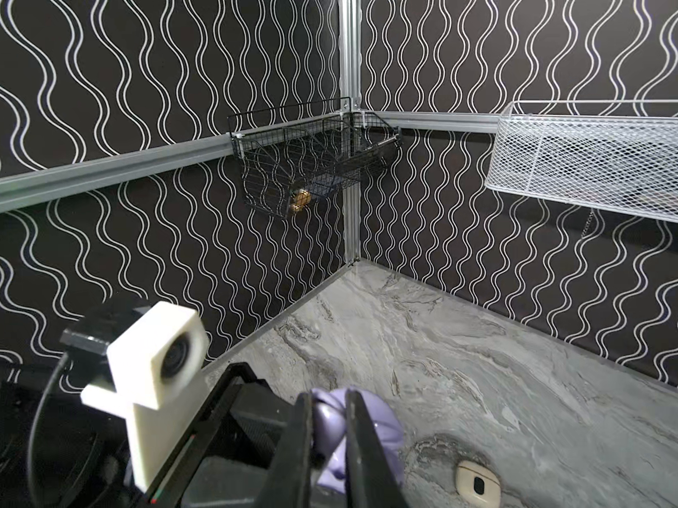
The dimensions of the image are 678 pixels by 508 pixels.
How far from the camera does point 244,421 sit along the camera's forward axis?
0.160 m

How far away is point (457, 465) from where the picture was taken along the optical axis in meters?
0.428

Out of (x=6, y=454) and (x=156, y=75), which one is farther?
(x=156, y=75)

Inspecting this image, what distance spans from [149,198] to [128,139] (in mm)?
86

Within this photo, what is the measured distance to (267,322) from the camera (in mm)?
745

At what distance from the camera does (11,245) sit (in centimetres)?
33.8

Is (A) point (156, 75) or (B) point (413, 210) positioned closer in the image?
(A) point (156, 75)

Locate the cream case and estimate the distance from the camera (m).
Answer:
(477, 483), 0.390 m

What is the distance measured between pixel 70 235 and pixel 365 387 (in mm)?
515

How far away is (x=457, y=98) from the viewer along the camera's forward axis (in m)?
0.596

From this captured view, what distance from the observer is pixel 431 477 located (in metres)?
0.417

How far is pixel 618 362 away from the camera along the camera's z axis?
1.929 ft

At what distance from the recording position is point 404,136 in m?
0.704

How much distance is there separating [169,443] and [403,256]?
750 mm

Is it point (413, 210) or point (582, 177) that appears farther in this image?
point (413, 210)

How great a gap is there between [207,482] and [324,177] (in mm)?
595

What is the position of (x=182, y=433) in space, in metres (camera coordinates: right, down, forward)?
(-0.087, 0.093, 0.156)

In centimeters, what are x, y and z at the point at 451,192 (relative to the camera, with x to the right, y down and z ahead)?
(26.6, -13.8, 68.3)
